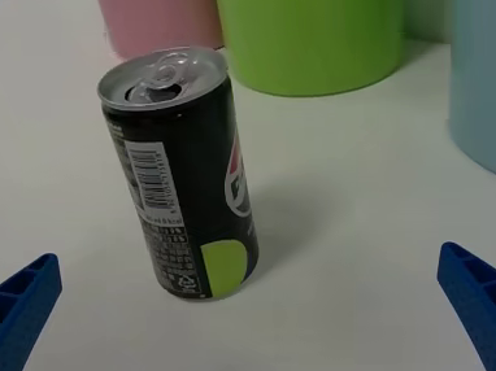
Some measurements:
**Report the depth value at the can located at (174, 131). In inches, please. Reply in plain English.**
The distance between the lens and the can located at (174, 131) is 7.2 inches.

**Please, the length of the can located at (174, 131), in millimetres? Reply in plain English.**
The object referred to as the can located at (174, 131) is roughly 111 millimetres long.

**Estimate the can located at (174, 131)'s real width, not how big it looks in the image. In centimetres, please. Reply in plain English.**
In reality, the can located at (174, 131) is 4.6 centimetres wide.

